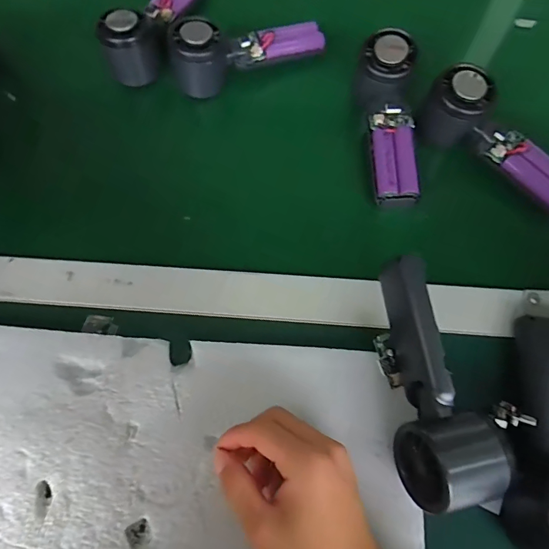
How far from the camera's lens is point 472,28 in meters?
0.551

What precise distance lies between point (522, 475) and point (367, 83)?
0.351 metres

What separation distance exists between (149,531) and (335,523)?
0.138 meters

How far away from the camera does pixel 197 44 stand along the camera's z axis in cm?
38.9

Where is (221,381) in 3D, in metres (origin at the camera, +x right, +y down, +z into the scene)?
(-0.041, 0.083, 0.315)

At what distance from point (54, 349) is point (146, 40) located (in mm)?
310

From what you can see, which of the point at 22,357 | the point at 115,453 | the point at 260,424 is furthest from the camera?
the point at 22,357

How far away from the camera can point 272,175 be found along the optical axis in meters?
0.425

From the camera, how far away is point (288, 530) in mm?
230

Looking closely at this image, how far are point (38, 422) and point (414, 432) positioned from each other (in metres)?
0.274

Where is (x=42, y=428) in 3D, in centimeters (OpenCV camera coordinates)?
(-17.5, 11.6, 30.8)

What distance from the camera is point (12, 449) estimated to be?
0.302m

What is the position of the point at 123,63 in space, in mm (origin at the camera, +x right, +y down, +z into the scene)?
(-155, -217, 419)

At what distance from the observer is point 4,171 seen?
43.7 cm

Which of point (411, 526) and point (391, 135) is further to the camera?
point (391, 135)

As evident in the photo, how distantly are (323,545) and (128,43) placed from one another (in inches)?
17.73

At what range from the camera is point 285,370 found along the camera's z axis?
0.317 meters

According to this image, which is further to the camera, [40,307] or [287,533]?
[40,307]

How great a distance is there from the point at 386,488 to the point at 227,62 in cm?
41.3

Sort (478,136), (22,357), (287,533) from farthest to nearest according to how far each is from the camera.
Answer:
(478,136) > (22,357) > (287,533)

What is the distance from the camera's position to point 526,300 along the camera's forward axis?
336 mm

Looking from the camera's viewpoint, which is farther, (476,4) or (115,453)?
(476,4)

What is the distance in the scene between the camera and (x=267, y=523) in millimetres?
234
